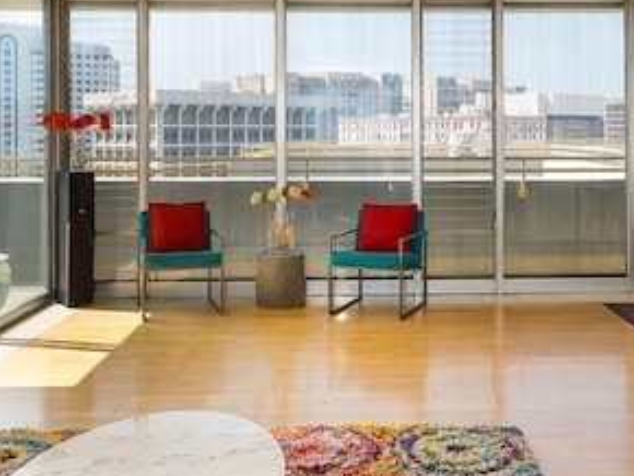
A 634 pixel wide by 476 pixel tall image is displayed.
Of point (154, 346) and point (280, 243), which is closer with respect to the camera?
point (154, 346)

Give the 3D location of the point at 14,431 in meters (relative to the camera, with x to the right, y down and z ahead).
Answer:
(-1.36, 0.86, 3.74)

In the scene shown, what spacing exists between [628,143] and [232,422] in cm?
547

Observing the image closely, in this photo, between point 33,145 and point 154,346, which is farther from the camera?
point 33,145

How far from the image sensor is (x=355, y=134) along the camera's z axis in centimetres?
708

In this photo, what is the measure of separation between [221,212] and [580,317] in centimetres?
314

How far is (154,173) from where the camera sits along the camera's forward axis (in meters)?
7.09

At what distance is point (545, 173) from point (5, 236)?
14.7 feet

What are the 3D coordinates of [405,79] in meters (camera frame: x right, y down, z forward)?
(0.79, -1.41, 7.00)

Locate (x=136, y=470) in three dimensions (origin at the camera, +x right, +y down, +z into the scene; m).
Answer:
(-0.49, 0.63, 2.26)

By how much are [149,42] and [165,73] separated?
0.96 feet

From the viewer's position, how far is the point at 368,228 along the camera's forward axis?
254 inches

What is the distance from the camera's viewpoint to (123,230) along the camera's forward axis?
23.2ft

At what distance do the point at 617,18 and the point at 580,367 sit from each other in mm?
3672

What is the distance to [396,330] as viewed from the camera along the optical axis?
5701 millimetres

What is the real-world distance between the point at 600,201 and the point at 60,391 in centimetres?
488

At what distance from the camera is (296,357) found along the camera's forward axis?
502 centimetres

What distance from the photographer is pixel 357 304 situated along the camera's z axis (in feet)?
21.7

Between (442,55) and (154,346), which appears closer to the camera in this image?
(154,346)

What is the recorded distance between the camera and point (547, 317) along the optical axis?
604 cm

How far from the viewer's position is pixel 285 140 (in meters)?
7.06
